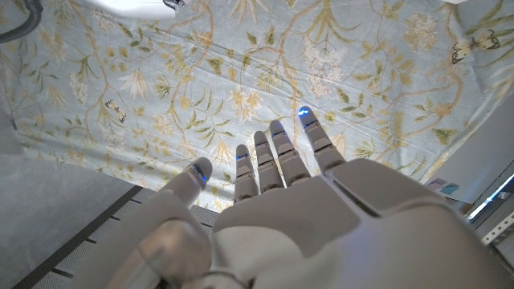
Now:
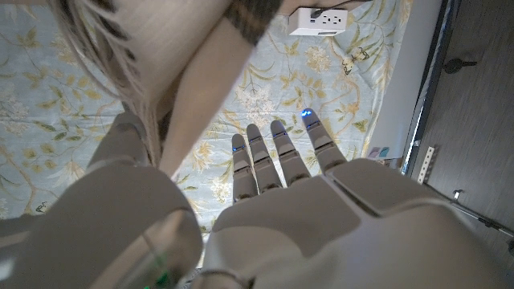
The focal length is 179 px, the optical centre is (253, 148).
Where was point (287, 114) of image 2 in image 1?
[354, 90]
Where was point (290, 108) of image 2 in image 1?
[360, 85]
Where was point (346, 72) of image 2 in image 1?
[454, 60]
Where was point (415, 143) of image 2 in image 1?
[501, 194]
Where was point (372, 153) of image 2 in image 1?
[432, 184]
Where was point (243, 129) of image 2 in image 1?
[299, 92]
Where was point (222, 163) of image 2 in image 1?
[265, 121]
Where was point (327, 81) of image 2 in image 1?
[421, 65]
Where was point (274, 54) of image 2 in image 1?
[365, 12]
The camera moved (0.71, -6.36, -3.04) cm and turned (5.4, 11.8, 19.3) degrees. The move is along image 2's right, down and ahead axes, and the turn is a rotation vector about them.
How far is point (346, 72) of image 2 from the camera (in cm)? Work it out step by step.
Same point in image 1: (454, 60)
Lens distortion: small, but non-square pixels can throw off triangulation
Estimated depth ≈ 59.0 cm
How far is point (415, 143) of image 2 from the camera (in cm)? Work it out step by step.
Same point in image 1: (501, 194)
Lens distortion: small
Corrected for the turn = (501, 194) rotated by (-5.4, -11.8, -19.3) degrees = (421, 138)
Disparity in x = 421 - 415 = 6 px, too small to triangulate
Estimated depth ≈ 147.1 cm
